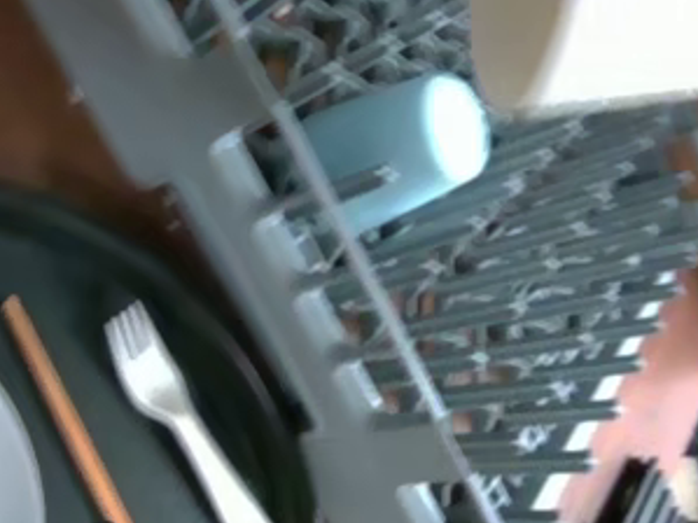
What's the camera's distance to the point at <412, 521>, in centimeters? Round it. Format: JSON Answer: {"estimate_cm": 38}
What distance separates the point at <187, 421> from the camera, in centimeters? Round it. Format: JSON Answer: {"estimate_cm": 35}
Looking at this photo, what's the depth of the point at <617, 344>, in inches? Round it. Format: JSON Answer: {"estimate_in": 24}
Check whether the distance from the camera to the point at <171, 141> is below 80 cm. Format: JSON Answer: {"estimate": true}
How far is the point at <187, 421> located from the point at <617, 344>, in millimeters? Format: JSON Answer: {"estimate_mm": 383}
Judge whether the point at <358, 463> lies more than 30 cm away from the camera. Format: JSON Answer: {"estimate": true}
